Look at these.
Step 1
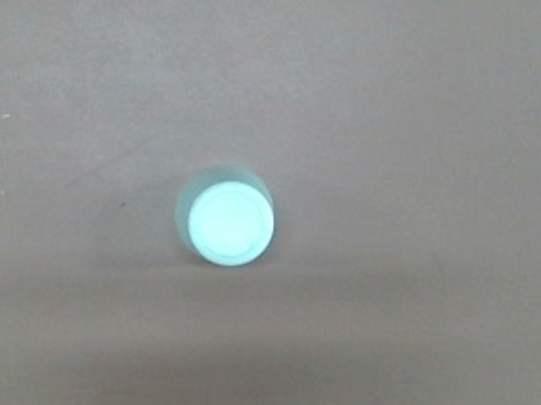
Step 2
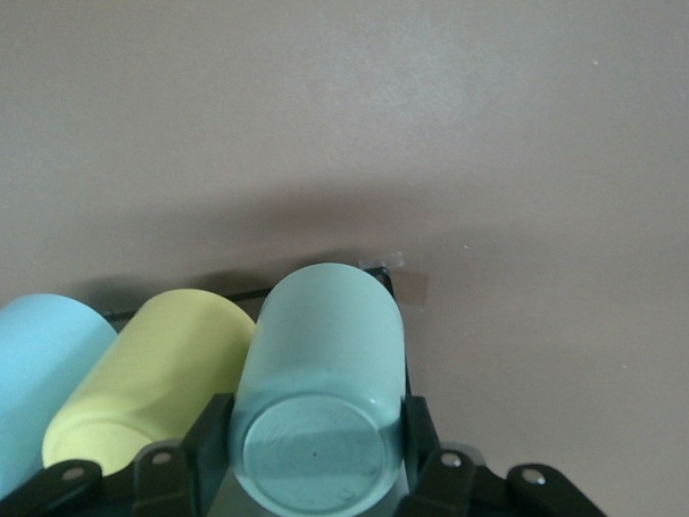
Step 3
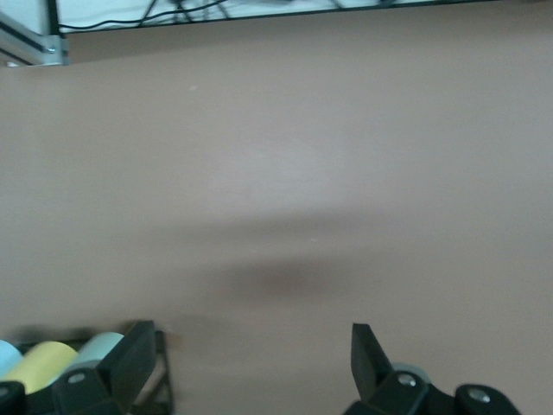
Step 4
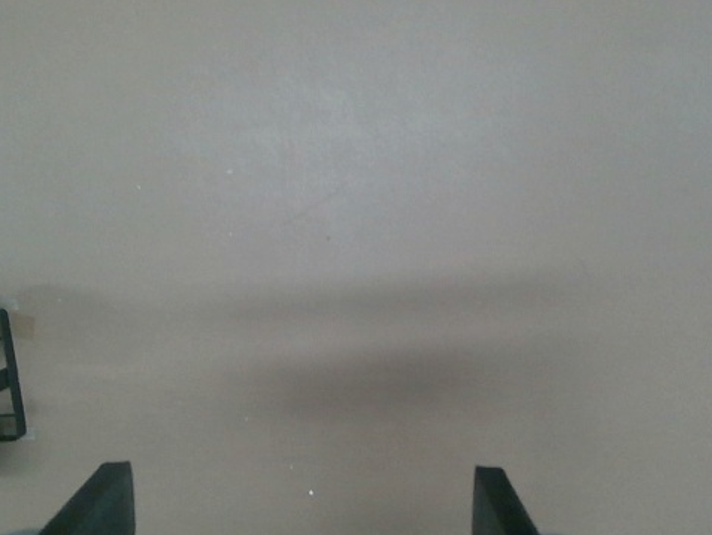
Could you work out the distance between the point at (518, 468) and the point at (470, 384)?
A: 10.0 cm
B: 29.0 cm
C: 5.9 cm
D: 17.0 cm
A
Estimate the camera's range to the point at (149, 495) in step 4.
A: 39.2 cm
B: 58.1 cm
B
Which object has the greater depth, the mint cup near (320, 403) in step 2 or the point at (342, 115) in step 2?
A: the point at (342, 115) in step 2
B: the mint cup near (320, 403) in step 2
A
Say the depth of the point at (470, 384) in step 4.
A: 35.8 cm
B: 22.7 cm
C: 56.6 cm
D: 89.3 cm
C
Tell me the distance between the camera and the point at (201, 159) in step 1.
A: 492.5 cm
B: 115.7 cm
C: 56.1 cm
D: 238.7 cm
C
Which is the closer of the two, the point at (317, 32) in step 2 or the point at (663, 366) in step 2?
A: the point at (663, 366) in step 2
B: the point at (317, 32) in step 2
B
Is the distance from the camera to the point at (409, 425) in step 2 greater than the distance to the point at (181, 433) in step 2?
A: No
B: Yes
A
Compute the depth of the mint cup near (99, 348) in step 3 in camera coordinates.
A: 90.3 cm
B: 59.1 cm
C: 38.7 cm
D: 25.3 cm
C
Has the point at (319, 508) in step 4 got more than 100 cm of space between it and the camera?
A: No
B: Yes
A
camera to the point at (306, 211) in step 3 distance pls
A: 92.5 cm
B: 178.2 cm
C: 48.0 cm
C
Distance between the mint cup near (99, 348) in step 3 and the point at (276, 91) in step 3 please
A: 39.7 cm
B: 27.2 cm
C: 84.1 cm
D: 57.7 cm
A
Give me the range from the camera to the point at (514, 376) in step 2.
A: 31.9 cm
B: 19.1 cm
A
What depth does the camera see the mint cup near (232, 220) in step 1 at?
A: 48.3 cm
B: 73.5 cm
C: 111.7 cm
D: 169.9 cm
A
